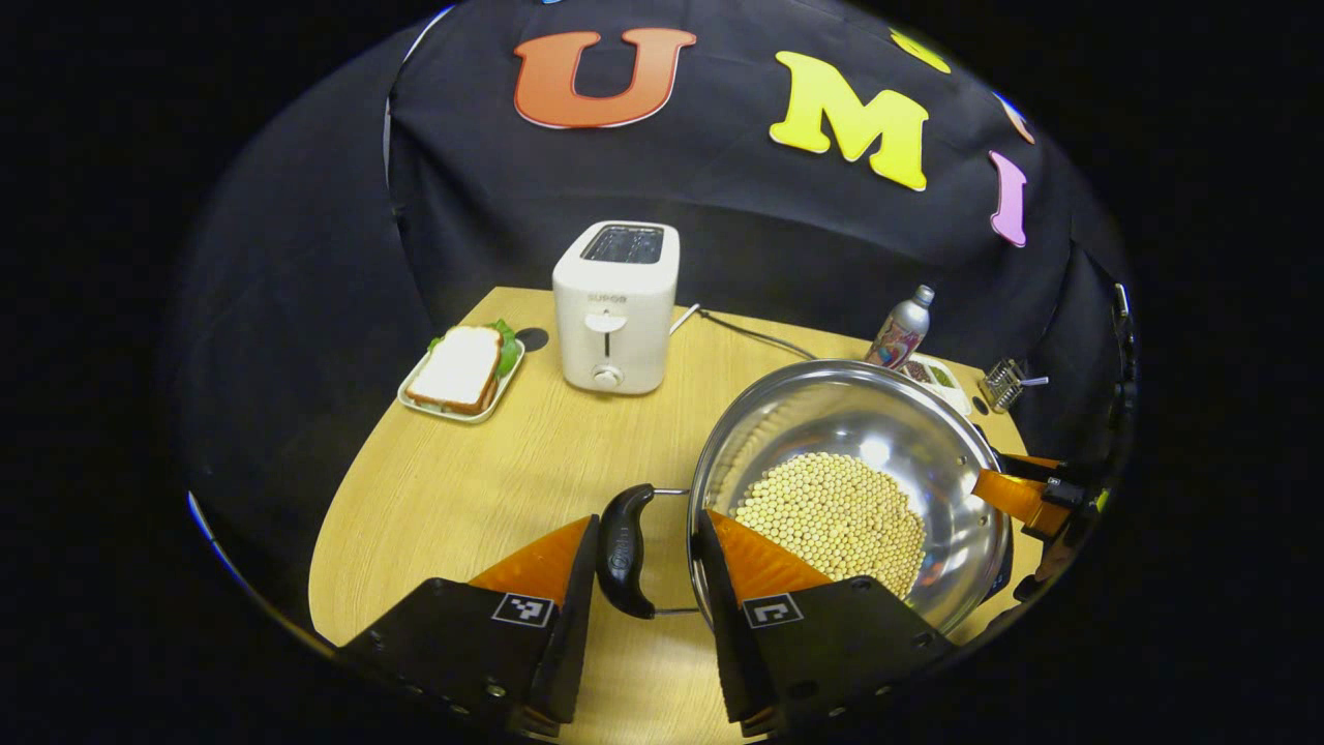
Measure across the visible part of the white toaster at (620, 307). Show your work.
True size ≈ 11.4 cm
Opposite edges: (555, 301), (672, 312)
Size in pixels = √((672 − 555)² + (312 − 301)²) = 118 px
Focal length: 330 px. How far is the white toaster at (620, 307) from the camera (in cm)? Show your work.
Depth = focal length × true size / size in pixels = 330 × 11.4 / 118 = 31.9 cm
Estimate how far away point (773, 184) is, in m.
0.471
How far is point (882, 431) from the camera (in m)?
0.234
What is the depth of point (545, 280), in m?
0.607
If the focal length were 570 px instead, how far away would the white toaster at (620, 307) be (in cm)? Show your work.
Depth = focal length × true size / size in pixels = 570 × 11.4 / 118 = 55.1 cm
